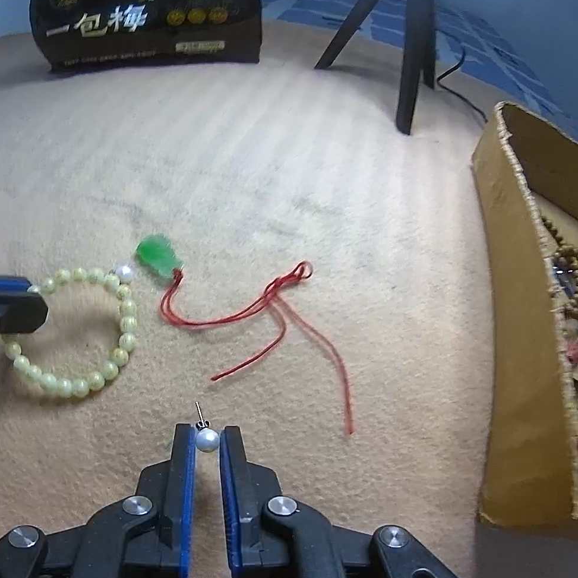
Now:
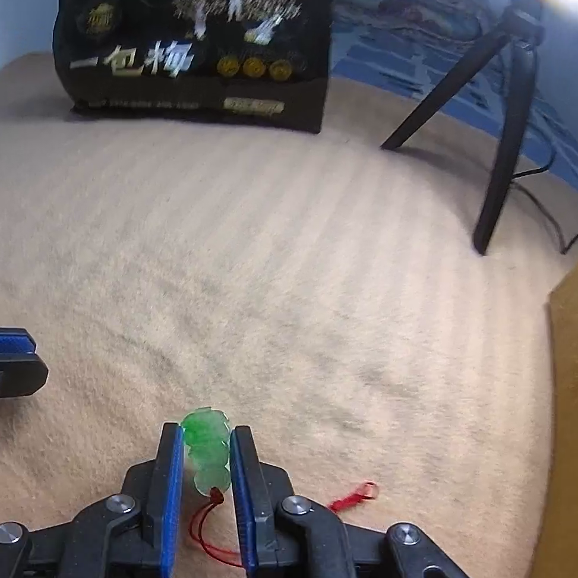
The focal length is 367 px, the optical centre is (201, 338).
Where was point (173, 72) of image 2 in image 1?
[131, 28]
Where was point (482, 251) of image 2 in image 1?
[406, 132]
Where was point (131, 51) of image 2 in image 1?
[96, 16]
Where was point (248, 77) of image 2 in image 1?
[192, 24]
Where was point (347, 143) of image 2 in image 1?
[282, 66]
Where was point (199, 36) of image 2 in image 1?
out of view
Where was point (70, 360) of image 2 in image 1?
[65, 220]
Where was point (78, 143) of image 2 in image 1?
[58, 93]
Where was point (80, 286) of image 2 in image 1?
[69, 176]
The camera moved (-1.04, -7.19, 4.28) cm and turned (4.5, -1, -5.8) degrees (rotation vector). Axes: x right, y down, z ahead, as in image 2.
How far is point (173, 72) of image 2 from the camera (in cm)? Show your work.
Same point in image 1: (131, 28)
Lens distortion: too large to triangulate
Estimated depth ≈ 23.4 cm
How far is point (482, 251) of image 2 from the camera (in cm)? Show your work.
Same point in image 1: (406, 132)
Lens distortion: too large to triangulate
Estimated depth ≈ 18.9 cm
